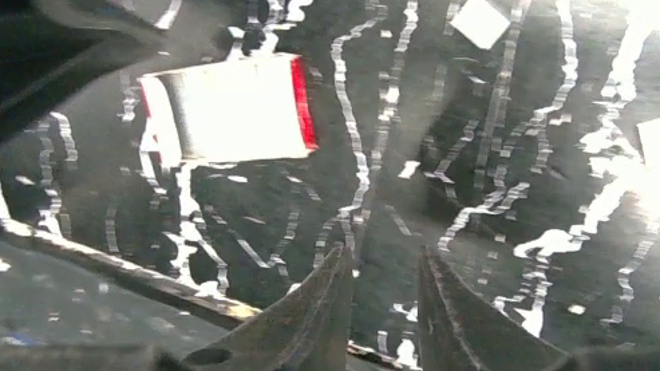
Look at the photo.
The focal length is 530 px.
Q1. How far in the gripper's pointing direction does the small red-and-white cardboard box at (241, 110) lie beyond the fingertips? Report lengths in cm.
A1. 8.2 centimeters.

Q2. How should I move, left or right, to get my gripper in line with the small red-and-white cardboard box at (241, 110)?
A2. Left.

